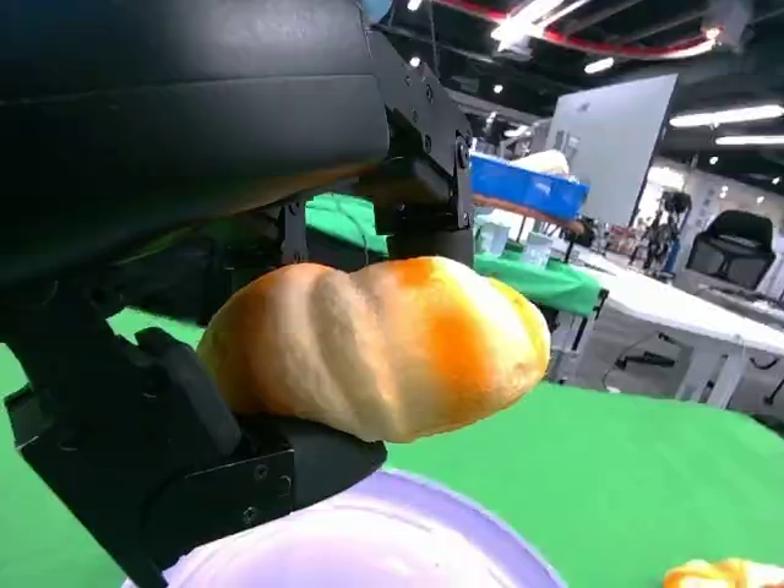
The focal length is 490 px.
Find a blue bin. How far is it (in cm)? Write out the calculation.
Location: (527, 184)
Edge pixels: (521, 205), (530, 171)
Size in pixels = √((530 - 521)² + (205 - 171)²) = 35 px
Actual size ≈ 6.7 cm
Depth = focal length × actual size / size in pixels = 490 × 6.7 / 35 = 93.8 cm
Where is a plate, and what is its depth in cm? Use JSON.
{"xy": [369, 539], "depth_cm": 25.7}
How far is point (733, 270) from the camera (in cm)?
249.2
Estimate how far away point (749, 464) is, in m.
0.482
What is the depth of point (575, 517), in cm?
32.8
